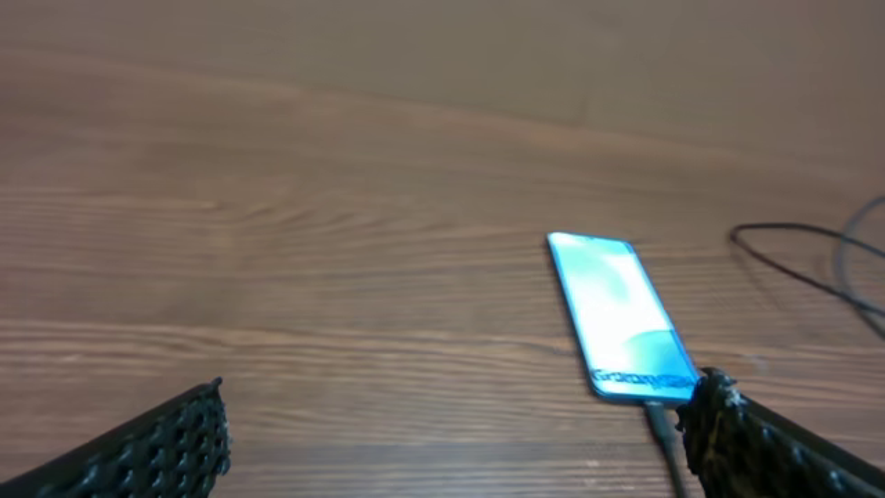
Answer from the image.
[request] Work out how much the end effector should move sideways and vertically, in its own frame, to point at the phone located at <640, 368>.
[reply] 12.5cm right / 11.9cm down
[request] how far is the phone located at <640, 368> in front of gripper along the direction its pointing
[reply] around 15.0cm
